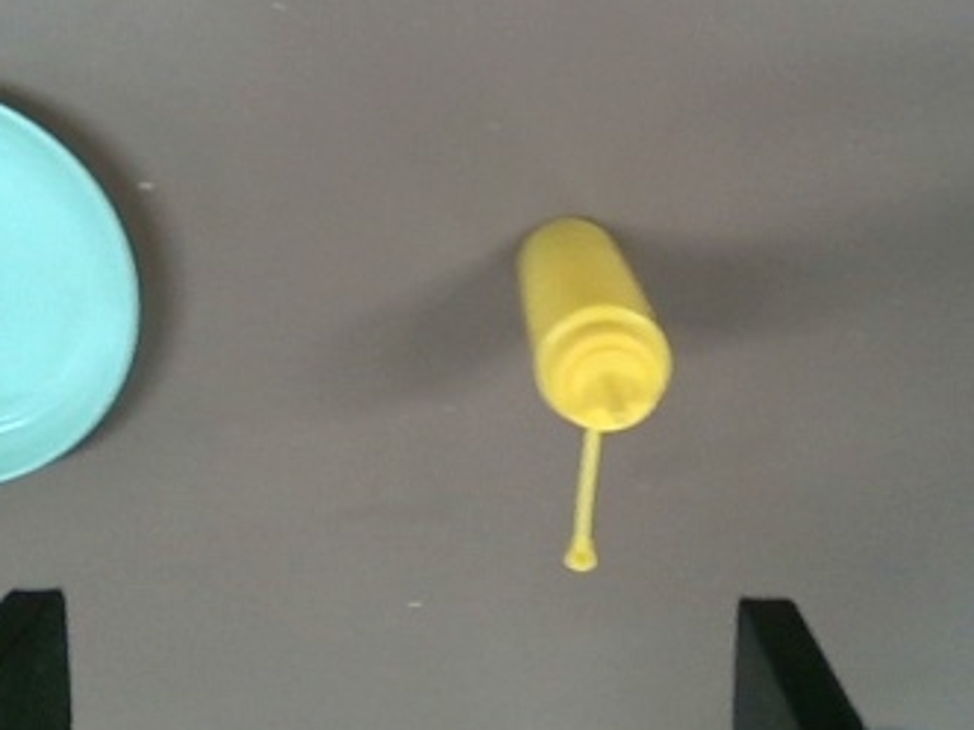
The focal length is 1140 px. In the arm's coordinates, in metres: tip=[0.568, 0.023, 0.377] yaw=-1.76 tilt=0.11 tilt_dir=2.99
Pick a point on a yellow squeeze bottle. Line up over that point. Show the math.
Yellow squeeze bottle: pixel (601, 348)
Where the gripper would land: (452, 158)
Gap right in the picture ≈ 0.054 m
Gap up in the picture ≈ -0.044 m
Picture right, in the arm's axes = (cos(yaw), sin(yaw)) = (cos(-1.76), sin(-1.76)) = (-0.188, -0.982)
Picture up, in the arm's axes = (-sin(yaw), cos(yaw)) = (0.982, -0.188)
Move = gap right · picture right + gap up · picture up = 0.054 · (-0.188, -0.982) + (-0.044) · (0.982, -0.188) = (-0.053, -0.045) m
New position = tip + move = (0.568, 0.023) + (-0.053, -0.045) = (0.515, -0.022) m
Distance to move = √((-0.053)² + (-0.045)²) = 0.070 m
Lined up before the move (within 0.02 m)? 0.070 ≥ 0.02, so no
